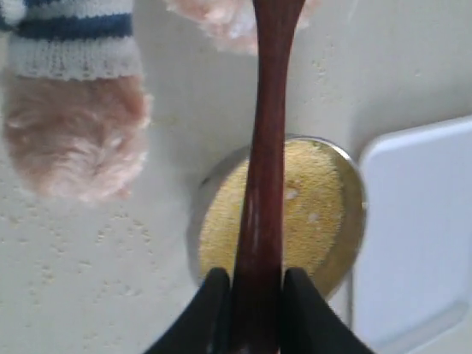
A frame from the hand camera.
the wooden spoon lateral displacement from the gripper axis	left by 0.1 centimeters
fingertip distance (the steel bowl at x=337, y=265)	22.0 centimeters
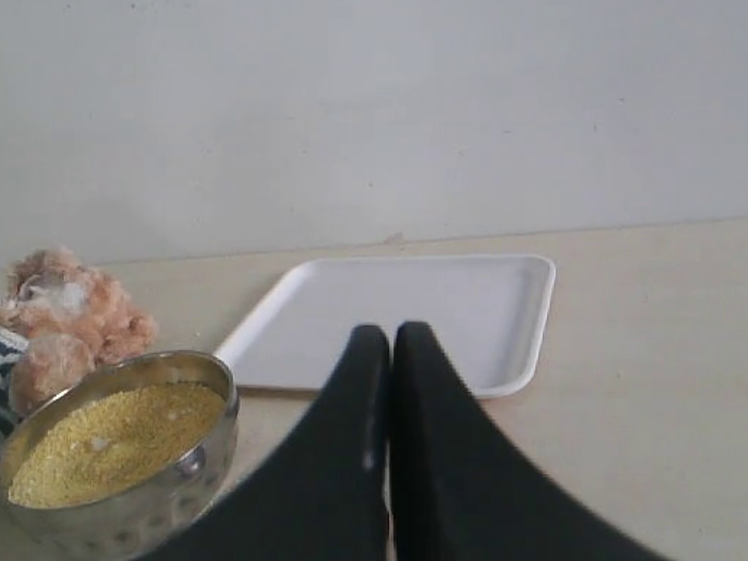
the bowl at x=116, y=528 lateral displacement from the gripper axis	left by 14.3 centimeters
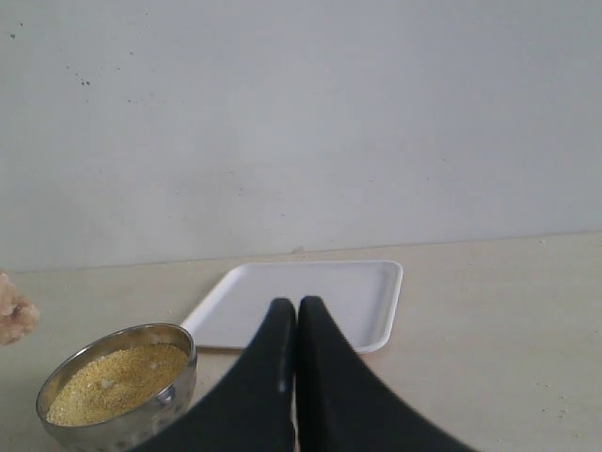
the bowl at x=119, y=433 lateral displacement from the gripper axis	left by 14.0 centimeters
